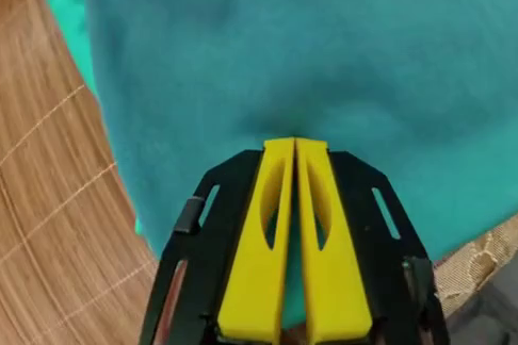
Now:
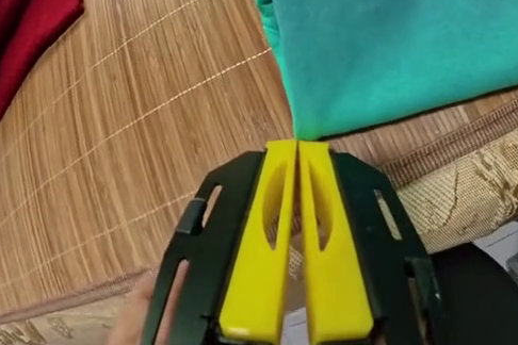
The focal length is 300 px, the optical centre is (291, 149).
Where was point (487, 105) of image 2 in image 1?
hidden
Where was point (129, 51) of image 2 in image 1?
[31, 249]
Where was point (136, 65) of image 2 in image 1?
[43, 265]
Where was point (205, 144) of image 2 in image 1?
[132, 344]
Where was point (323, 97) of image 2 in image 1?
hidden
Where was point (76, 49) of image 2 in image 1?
out of view
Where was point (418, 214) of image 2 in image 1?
out of view
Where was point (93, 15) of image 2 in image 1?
out of view
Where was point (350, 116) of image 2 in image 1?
hidden
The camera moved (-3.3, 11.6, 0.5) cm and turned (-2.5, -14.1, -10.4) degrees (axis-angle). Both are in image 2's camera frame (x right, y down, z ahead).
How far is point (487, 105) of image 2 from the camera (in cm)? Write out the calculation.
Same point in image 1: hidden, so can't triangulate
Depth: about 15.9 cm
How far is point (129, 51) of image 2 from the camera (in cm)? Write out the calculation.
Same point in image 1: (31, 249)
Lens distortion: too large to triangulate
Depth: about 21.9 cm
